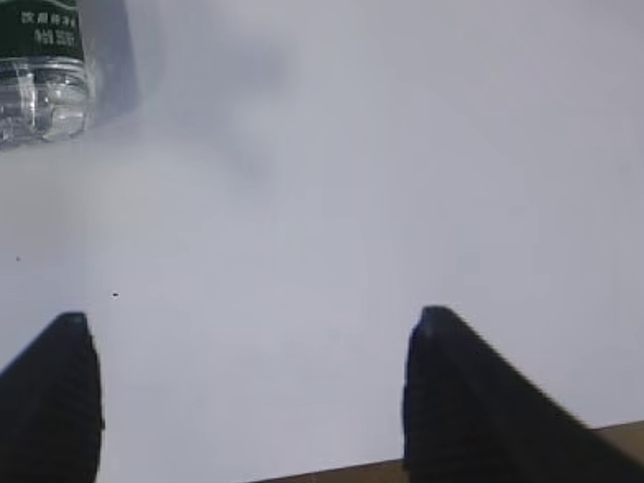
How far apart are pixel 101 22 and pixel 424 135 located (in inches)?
5.96

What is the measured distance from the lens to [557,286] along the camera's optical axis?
376mm

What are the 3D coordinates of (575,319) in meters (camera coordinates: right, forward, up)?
(0.113, 0.378, -0.034)

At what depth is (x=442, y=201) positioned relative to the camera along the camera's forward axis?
365 mm

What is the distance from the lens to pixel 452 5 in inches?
14.11

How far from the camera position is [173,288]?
35.2cm

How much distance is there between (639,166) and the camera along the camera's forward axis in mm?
377

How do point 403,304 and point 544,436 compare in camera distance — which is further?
point 403,304

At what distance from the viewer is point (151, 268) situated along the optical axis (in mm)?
350

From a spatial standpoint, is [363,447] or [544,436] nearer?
[544,436]

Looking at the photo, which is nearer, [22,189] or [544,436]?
[544,436]

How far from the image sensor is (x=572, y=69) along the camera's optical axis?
0.368 metres

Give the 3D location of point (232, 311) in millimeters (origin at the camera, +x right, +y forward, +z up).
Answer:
(-39, 356, -31)

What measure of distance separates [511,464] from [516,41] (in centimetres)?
31.0

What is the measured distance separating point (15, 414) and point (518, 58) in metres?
0.319

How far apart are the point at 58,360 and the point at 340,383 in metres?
0.274

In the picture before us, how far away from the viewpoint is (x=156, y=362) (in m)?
0.354

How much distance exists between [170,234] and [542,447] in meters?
0.280

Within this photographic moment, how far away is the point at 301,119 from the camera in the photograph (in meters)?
0.353

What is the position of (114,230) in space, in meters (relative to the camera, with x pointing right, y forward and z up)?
(-0.090, 0.346, 0.004)

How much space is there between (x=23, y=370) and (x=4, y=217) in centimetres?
26.4
